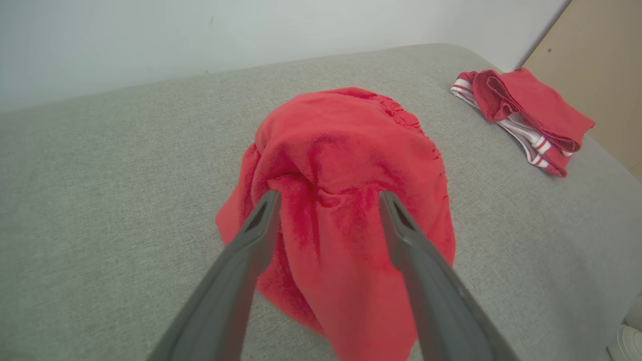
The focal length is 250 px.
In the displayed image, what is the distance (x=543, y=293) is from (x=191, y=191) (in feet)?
1.042

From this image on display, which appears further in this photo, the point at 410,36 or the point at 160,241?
the point at 410,36

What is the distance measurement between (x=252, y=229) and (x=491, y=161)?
31.0 centimetres

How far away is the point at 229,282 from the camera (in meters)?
0.066

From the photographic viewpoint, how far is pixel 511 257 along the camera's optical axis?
0.217 meters

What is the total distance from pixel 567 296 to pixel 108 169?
42.1cm

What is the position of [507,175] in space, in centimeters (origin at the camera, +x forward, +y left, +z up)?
(28.0, -22.3, -0.2)

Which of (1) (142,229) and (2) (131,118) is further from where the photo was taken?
(2) (131,118)

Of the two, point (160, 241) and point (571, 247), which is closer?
point (160, 241)

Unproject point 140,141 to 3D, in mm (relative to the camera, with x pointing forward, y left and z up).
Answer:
(220, 164, 30)

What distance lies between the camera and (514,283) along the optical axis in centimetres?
20.5

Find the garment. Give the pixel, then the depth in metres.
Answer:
[346, 135], 0.115 metres

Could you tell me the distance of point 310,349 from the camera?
0.491 ft

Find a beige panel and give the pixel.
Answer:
(591, 60)

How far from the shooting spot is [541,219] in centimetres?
25.3

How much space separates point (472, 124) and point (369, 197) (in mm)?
288

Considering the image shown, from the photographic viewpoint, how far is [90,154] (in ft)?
0.671

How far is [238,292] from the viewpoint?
6.6 centimetres

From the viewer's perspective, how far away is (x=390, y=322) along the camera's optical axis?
11.7 centimetres
